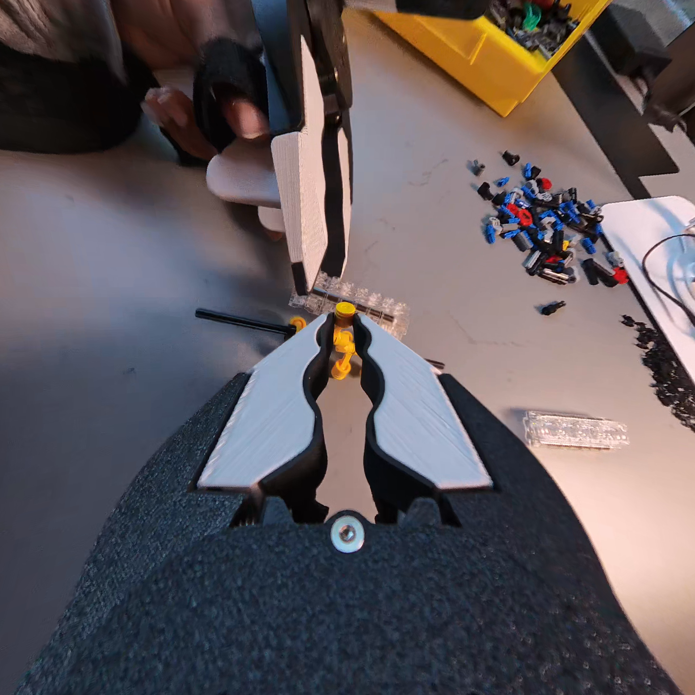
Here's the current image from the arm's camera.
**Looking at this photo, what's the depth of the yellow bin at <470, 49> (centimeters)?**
27.3 centimeters

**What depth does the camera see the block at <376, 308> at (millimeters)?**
160 millimeters

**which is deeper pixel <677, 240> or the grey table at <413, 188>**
pixel <677, 240>

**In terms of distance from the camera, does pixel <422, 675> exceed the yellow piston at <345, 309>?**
no

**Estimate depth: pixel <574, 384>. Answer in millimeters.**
225 millimeters

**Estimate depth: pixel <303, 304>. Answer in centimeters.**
15.7 centimeters

